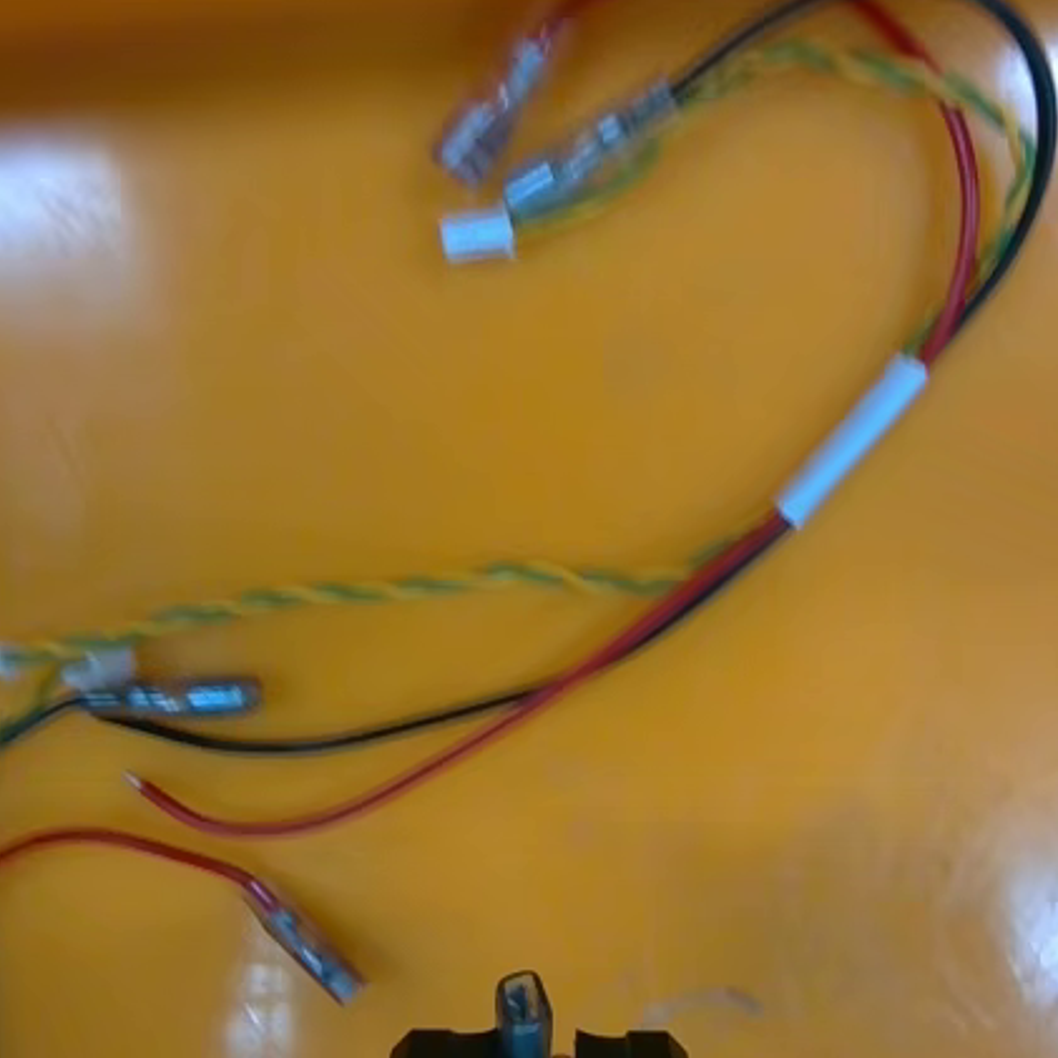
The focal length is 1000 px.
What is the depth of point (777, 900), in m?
0.144
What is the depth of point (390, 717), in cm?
13.6
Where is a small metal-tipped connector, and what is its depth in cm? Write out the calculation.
Location: (473, 141)
Opposite edges: (455, 175), (527, 39)
Size in the image = sqrt((527 - 455)^2 + (175 - 39)^2) = 154 px
Actual size: about 1.7 cm
Distance = focal length * actual size / size in the image = 1000 * 1.7 / 154 = 11.0 cm
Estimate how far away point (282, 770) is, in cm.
13.8
